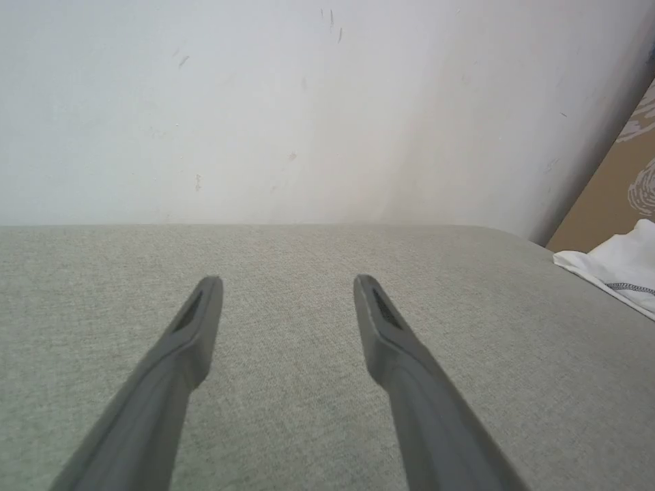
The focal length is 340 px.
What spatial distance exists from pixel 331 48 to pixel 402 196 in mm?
282

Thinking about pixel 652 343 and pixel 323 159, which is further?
pixel 323 159

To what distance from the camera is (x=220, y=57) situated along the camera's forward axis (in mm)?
329

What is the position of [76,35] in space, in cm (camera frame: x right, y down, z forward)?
(-21.2, -17.9, 25.6)

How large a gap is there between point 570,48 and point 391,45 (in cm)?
45.4

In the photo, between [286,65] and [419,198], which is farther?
[419,198]

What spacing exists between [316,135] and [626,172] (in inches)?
32.95

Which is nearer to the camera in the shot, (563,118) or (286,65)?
(286,65)

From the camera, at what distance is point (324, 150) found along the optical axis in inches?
18.04

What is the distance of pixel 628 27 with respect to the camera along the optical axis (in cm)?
72.3

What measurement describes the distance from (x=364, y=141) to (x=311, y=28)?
6.70 inches

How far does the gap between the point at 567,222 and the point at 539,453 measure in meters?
0.958

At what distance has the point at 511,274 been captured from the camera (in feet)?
1.175

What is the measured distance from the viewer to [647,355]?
0.275 m

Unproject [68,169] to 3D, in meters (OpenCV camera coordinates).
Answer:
(-0.252, -0.074, 0.303)

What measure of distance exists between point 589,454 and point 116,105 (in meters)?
0.421

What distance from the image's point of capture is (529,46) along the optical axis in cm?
58.4

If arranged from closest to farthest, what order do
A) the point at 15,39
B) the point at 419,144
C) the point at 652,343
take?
the point at 15,39
the point at 652,343
the point at 419,144

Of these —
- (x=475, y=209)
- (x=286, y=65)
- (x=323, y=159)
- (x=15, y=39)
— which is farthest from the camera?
(x=475, y=209)

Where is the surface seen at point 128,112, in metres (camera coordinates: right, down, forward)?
(-0.194, -0.130, 0.308)

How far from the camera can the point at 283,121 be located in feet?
1.323

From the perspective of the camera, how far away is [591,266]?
44.6 centimetres

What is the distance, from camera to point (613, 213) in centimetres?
85.9
